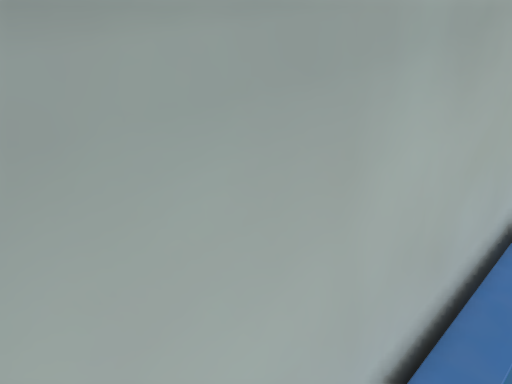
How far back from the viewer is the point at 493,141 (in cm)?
46.4

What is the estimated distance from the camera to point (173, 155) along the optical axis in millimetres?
158

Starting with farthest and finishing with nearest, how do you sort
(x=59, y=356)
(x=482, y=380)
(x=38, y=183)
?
1. (x=482, y=380)
2. (x=59, y=356)
3. (x=38, y=183)

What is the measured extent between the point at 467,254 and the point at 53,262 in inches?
20.37

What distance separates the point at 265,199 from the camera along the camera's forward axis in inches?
8.06

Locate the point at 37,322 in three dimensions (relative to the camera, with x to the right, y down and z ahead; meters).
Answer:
(-0.077, 0.046, 0.137)

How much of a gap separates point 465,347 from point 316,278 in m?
0.281

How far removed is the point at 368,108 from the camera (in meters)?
0.252

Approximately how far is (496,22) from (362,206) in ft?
0.810

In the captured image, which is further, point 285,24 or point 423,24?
point 423,24

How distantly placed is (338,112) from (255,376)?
0.168m

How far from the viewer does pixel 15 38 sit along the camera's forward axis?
0.366 ft

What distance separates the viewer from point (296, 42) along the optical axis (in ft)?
0.626

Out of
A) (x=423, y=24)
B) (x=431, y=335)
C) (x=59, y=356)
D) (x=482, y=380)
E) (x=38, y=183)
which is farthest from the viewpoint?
(x=431, y=335)

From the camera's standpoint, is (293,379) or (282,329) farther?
(293,379)

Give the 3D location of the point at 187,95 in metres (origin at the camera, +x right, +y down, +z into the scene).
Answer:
(-0.027, -0.038, 0.156)

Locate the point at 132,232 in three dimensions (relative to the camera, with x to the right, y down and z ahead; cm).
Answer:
(-4.9, 1.6, 15.4)

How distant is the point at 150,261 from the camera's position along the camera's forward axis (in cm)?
16.4

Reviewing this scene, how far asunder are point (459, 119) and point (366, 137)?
0.165 m

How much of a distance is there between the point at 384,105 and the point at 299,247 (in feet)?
0.374

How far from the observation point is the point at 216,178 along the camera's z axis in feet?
0.582

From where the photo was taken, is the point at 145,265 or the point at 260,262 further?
the point at 260,262

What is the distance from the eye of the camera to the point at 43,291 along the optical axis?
136 mm
